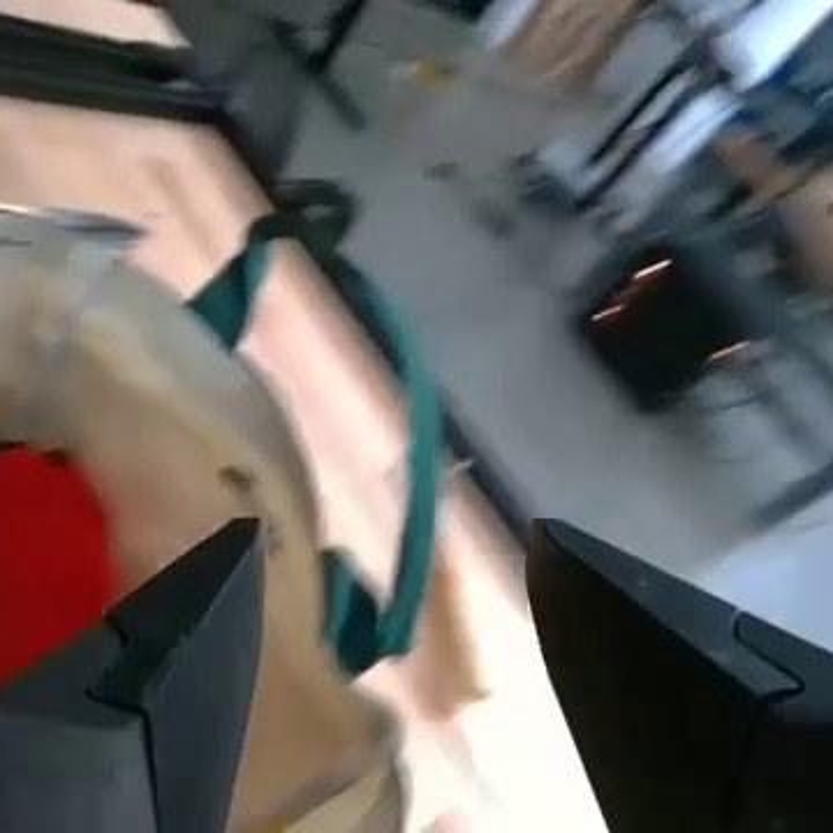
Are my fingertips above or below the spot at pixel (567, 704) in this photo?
above
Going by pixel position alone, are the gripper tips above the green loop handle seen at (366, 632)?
yes
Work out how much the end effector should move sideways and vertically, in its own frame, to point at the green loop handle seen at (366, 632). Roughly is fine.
4 mm to the left, 58 mm down
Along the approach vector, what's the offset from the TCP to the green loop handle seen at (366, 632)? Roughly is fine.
about 56 mm
